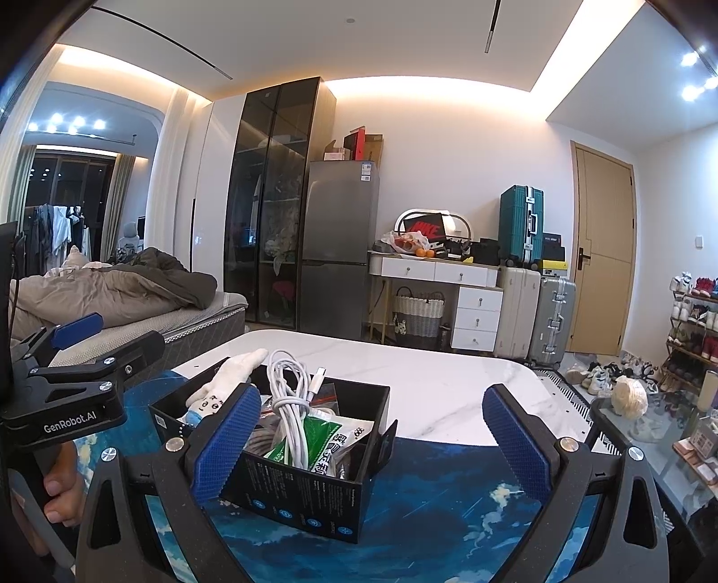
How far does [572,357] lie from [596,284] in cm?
76.2

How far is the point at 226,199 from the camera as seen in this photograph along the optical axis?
2.008 meters

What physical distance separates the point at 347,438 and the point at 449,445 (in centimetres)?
12.3

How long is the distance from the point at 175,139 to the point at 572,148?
381.4 cm

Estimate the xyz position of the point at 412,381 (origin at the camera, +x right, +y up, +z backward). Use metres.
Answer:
(0.057, -0.102, -0.389)

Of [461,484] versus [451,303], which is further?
[451,303]

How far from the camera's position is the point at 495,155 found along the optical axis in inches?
76.57

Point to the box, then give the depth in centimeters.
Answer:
(309, 501), 12.9 centimeters

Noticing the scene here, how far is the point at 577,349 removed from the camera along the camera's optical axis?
2.173m

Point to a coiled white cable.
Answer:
[289,403]

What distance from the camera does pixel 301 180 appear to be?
1.877 metres

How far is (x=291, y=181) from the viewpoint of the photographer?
1.909m

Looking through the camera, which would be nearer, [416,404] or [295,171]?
[416,404]

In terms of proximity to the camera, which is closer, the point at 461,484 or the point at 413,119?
the point at 461,484

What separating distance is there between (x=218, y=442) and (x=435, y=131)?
101.29 inches

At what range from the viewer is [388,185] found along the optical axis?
215.8 centimetres

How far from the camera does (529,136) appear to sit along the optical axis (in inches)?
72.30

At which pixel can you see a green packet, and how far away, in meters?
(329, 441), 0.170 meters

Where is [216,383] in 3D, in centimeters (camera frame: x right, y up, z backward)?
(-12.5, -5.7, -18.9)

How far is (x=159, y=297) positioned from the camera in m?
0.833
